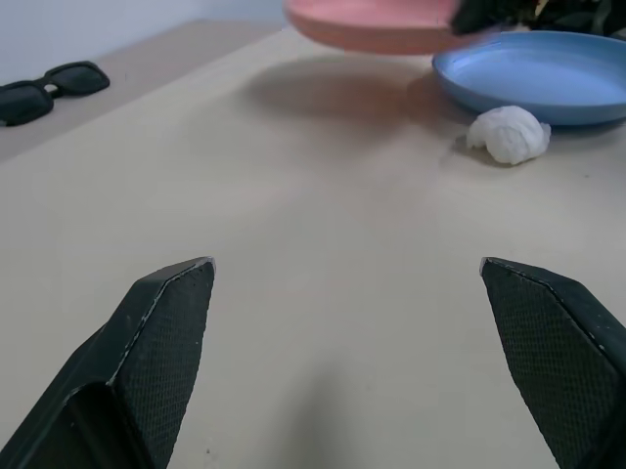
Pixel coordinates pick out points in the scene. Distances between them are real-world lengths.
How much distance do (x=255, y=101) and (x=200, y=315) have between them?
1.061 ft

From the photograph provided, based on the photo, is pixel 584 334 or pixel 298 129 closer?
pixel 584 334

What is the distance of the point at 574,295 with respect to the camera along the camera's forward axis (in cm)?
7.1

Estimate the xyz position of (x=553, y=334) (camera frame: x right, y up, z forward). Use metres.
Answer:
(0.045, -0.018, 0.071)

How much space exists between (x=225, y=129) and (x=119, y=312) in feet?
0.941

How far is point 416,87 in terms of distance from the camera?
0.375 m

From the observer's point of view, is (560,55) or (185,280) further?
(560,55)

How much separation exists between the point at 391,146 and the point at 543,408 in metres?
0.244

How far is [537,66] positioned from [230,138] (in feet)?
1.043

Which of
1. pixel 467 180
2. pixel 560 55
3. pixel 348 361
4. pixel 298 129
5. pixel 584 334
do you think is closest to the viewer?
pixel 584 334

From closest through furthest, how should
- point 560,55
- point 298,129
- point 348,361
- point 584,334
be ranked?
point 584,334
point 348,361
point 298,129
point 560,55

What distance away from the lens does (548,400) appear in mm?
73

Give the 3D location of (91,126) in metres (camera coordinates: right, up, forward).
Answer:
(-0.215, 0.108, 0.377)

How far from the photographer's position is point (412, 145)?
0.960ft

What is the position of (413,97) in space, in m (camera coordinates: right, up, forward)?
(0.096, 0.130, 0.358)

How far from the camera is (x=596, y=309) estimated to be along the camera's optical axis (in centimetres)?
6.8

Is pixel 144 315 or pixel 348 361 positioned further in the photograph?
pixel 348 361

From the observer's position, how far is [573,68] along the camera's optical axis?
1.222 feet

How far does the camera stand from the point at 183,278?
0.270 feet

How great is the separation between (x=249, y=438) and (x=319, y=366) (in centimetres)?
3.7

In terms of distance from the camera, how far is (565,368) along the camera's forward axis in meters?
0.068

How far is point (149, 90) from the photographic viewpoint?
17.46 inches

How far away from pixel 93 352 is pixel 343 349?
0.382 ft
